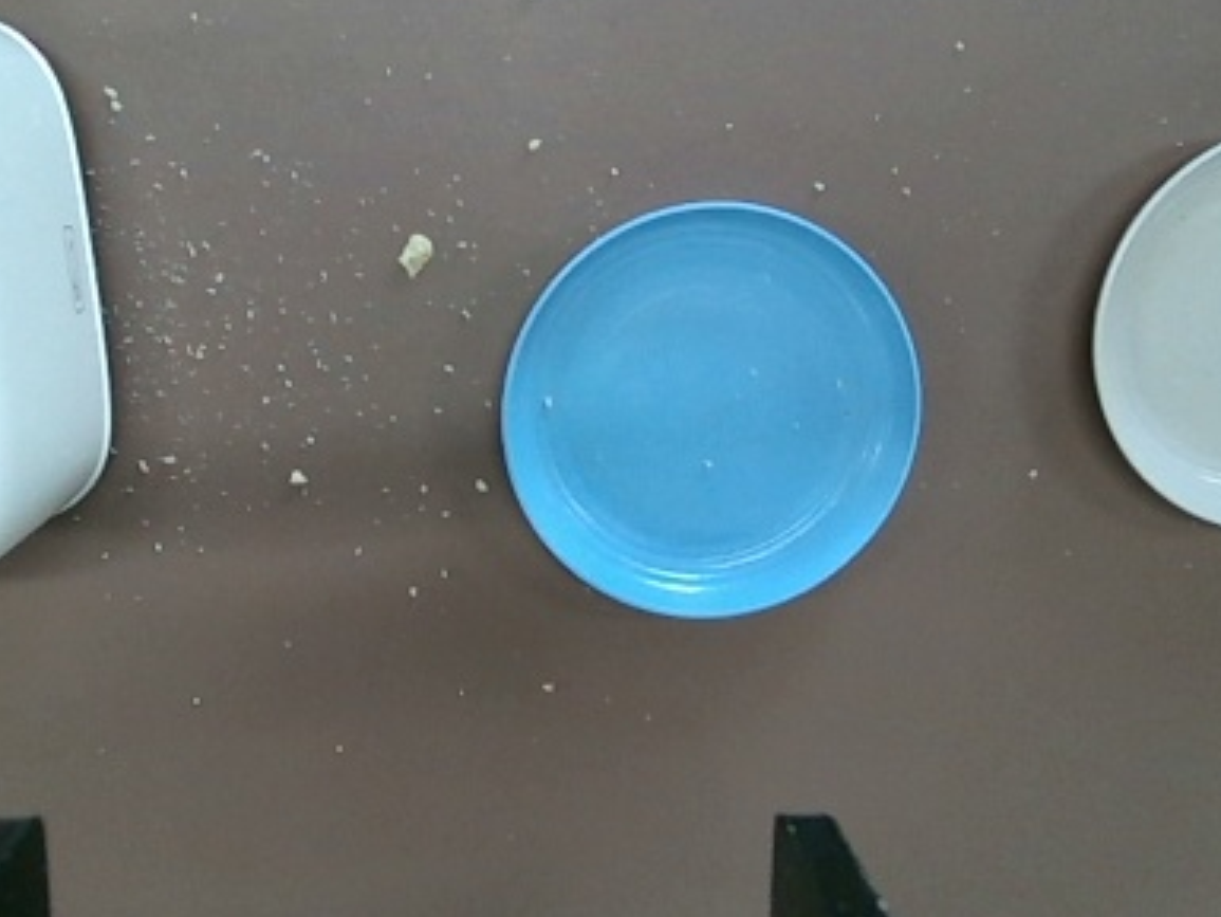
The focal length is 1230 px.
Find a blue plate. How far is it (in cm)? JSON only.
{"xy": [711, 395], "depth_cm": 59.2}
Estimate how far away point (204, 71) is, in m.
0.564
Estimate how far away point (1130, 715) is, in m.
0.634
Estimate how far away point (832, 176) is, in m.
0.584
